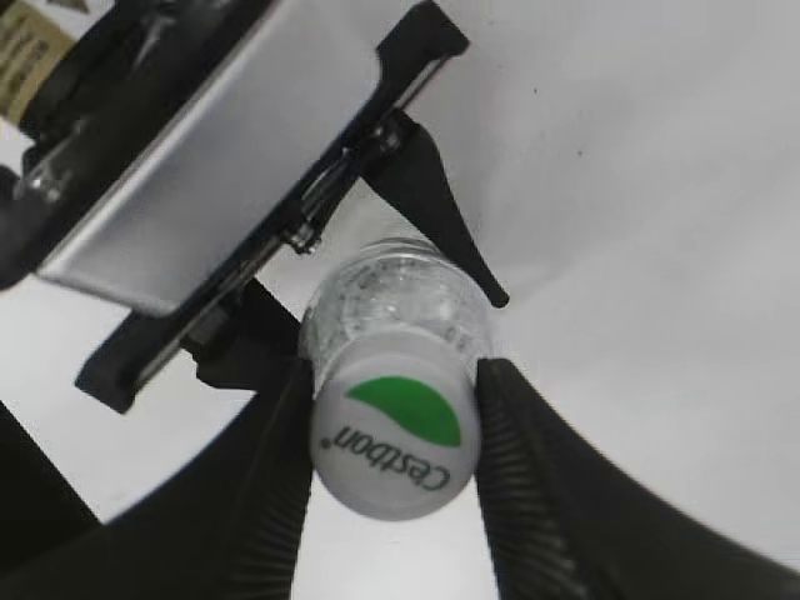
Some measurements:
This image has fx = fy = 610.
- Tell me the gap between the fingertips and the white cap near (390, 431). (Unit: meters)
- 0.011 m
